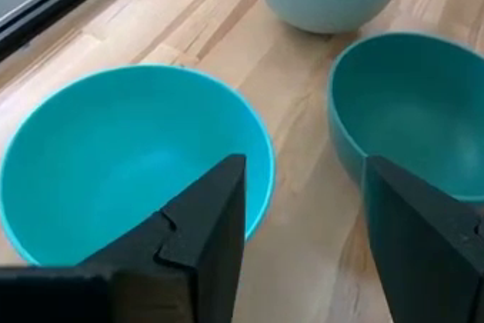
Sharing only one half of the picture, right or left, which half would mostly show the darker teal bowl at (430,116)?
right

Is the darker teal bowl at (430,116)'s pixel x-coordinate less than half the image width?
no

